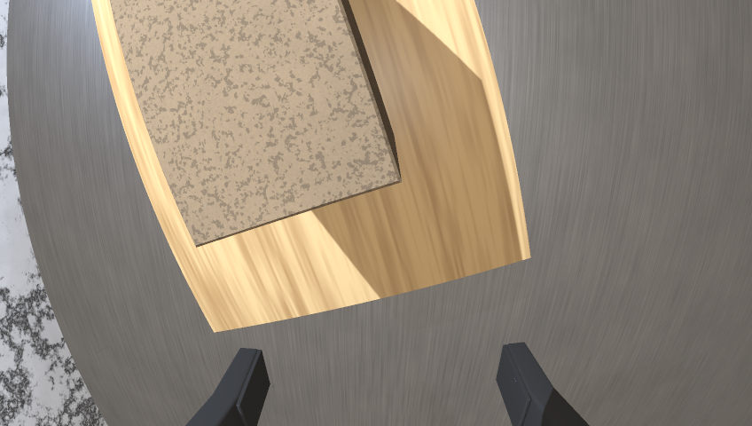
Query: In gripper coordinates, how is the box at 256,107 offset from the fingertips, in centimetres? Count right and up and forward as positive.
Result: -3.1, +8.4, -0.6
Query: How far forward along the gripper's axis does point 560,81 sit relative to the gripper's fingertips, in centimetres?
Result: 8.9
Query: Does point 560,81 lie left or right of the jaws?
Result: right
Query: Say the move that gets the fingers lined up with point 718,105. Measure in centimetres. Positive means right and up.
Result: +22.2, +10.1
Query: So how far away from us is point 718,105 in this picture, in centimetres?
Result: 16.6
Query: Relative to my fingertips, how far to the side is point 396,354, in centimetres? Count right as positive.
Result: +1.1
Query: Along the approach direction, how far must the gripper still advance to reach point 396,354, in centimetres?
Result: 9.0
